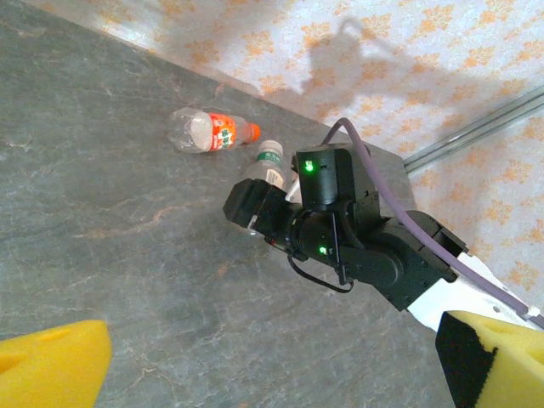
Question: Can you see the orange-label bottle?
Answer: yes

